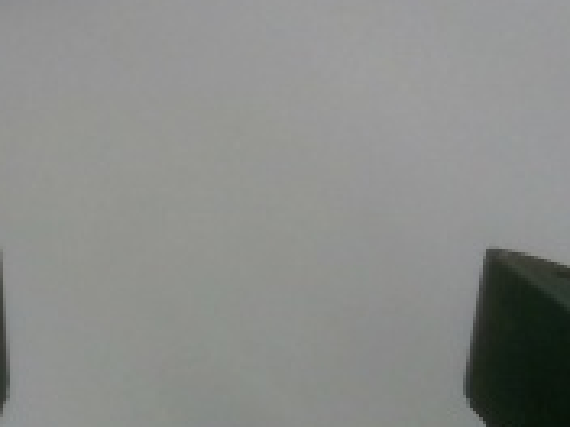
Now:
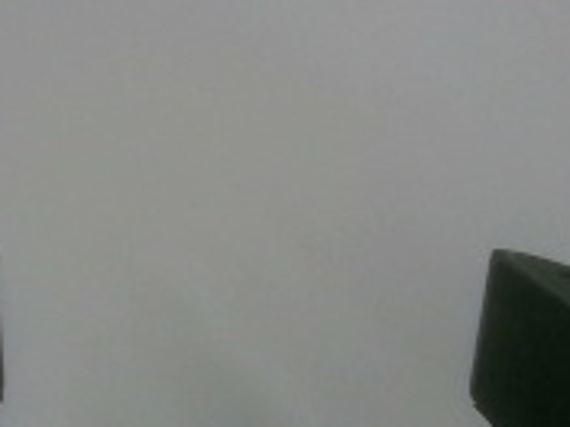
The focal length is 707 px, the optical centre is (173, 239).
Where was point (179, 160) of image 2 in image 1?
[168, 214]
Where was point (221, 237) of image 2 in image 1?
[208, 292]
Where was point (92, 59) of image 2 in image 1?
[84, 114]
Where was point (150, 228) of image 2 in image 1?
[139, 282]
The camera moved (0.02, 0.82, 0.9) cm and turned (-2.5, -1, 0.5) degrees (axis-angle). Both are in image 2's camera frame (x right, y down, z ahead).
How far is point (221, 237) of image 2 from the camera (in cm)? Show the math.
In image 1: (208, 292)
Lens distortion: small
Without the rotation = (208, 292) rotated by (2.5, 1, -0.5) degrees = (221, 261)
Disparity in y = 261 − 237 = 24 px
Pixels from centre = 261 − 239 = 22 px
Depth = (focal length × move down − pixels from centre × move ahead) / disparity = (707 × 0.82 − 22 × 0.9) / 24 = (579.74 − 19.8) / 24 = 559.94 / 24 = 23.3 cm
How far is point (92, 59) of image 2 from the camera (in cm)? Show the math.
In image 1: (84, 114)
Lens distortion: small
Without the rotation = (84, 114) rotated by (2.5, 1, -0.5) degrees = (95, 83)
Disparity in y = 83 − 59 = 24 px
Pixels from centre = 83 − 239 = -156 px
Depth = (focal length × move down − pixels from centre × move ahead) / disparity = (707 × 0.82 − (-156) × 0.9) / 24 = (579.74 − (-140.4)) / 24 = 720.14 / 24 = 30.0 cm
